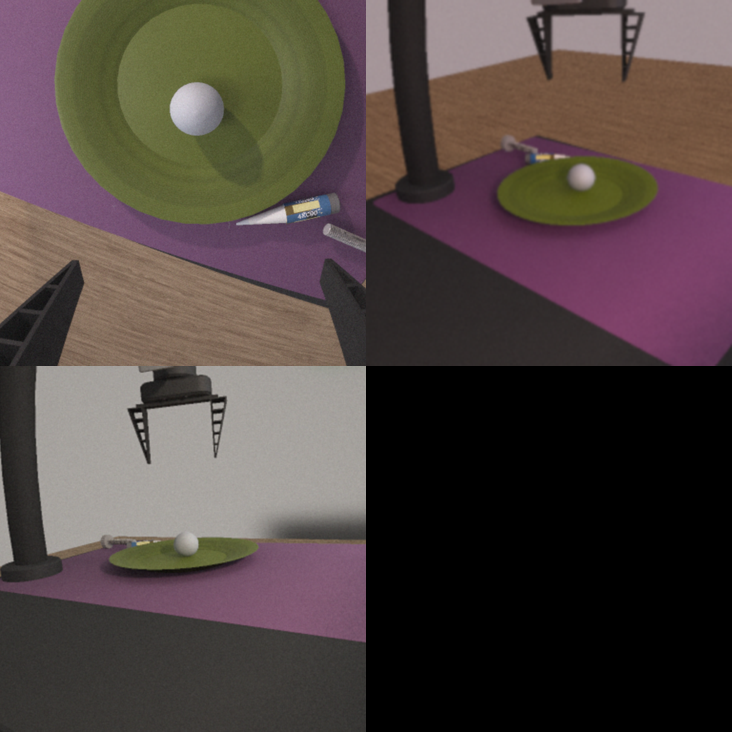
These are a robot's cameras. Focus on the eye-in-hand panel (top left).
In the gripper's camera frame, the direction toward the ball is up.
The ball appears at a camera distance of 22.5 centimeters.
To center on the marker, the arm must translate right.
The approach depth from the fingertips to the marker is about 13.8 centimeters.
